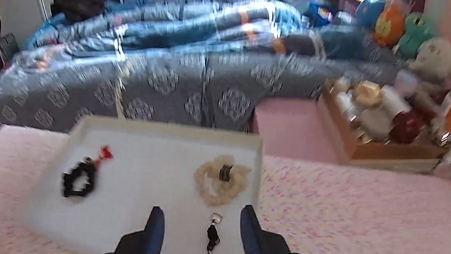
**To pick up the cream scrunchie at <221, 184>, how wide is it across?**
7 cm

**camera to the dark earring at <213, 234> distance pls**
30 cm

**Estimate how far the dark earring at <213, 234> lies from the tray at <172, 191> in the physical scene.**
9 cm

